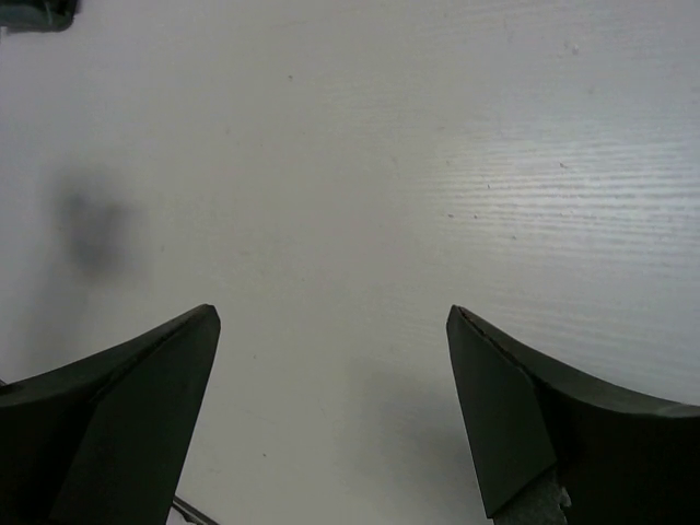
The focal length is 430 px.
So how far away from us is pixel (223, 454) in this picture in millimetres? 326
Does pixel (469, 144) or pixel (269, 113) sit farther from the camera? pixel (269, 113)
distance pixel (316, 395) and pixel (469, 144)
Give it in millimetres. 182
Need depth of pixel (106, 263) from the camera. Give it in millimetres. 432
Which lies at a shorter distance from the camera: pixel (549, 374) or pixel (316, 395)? pixel (549, 374)
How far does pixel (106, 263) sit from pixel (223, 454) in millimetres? 236
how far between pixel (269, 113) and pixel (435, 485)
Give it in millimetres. 273
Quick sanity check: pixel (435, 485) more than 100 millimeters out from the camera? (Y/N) Y.
